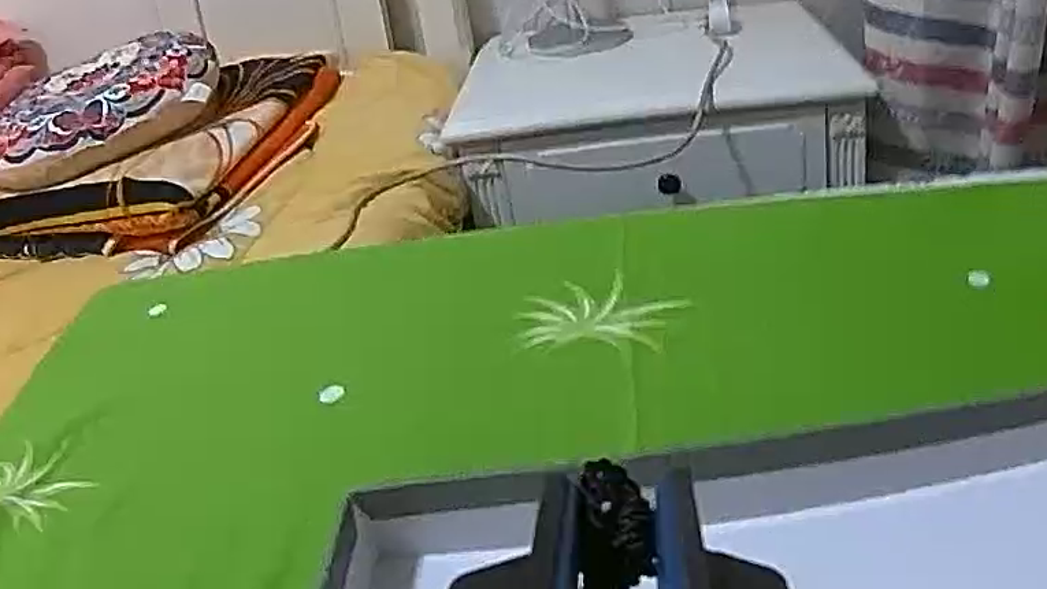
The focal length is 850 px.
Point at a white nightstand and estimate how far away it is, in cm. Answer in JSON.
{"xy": [784, 123], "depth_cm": 97.9}
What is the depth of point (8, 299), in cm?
80.3
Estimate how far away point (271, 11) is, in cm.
123.6
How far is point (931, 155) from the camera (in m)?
1.041
